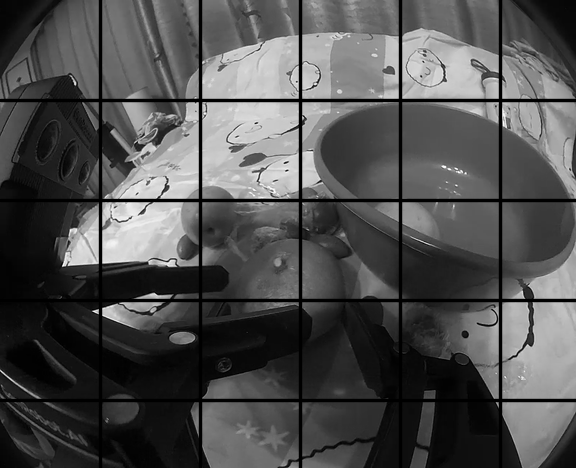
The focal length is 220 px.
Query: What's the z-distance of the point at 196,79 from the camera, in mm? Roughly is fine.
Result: 481
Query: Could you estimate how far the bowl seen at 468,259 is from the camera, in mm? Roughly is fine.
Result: 61
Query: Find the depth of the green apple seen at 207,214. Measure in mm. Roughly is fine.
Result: 179
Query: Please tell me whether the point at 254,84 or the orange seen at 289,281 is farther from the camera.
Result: point at 254,84
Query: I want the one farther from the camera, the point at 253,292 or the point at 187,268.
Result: point at 187,268
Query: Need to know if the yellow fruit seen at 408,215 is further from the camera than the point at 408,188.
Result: No.
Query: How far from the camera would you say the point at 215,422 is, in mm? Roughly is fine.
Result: 97
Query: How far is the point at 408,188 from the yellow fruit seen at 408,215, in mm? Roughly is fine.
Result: 104
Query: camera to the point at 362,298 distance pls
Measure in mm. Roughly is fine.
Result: 138
